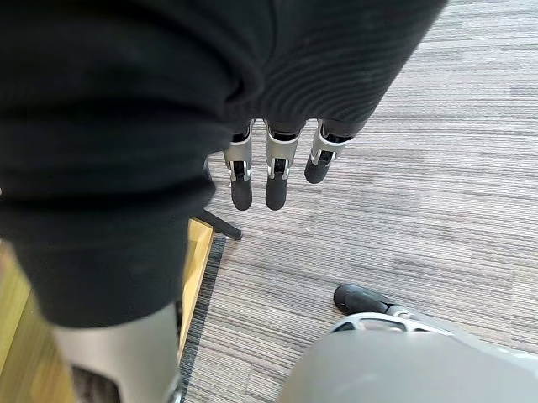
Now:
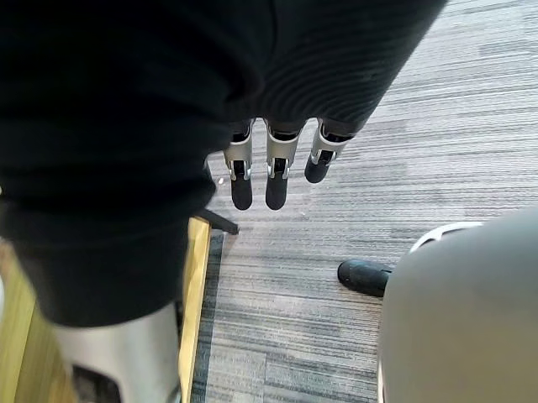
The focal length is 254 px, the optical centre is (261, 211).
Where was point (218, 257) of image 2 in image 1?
[217, 260]
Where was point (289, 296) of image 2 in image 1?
[282, 311]
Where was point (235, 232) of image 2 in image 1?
[238, 238]
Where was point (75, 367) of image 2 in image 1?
on the gripper
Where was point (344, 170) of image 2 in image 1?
[355, 193]
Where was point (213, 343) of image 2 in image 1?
[200, 345]
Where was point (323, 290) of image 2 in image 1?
[317, 310]
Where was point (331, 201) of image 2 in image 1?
[337, 222]
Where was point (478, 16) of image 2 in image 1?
[514, 54]
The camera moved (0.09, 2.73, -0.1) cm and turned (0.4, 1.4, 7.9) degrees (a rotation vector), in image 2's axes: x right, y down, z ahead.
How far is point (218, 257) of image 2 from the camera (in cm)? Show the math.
Same point in image 1: (217, 260)
Lens distortion: small
Without the rotation = (217, 260) rotated by (-0.4, -1.4, -7.9) degrees = (218, 268)
Shift in y = 268 - 257 = 11 px
Pixels from centre = 268 - 211 = 57 px
Depth = (focal length × move down - pixels from centre × move ahead) / shift = (254 × 2.73 - 57 × (-0.1)) / 11 = (693.42 - (-5.7)) / 11 = 699.12 / 11 = 63.6 cm
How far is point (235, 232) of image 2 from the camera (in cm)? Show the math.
Same point in image 1: (238, 238)
Lens distortion: small
Without the rotation = (238, 238) rotated by (-0.4, -1.4, -7.9) degrees = (236, 243)
Shift in y = 243 - 232 = 11 px
Pixels from centre = 243 - 211 = 32 px
Depth = (focal length × move down - pixels from centre × move ahead) / shift = (254 × 2.73 - 32 × (-0.1)) / 11 = (693.42 - (-3.2)) / 11 = 696.62 / 11 = 63.3 cm
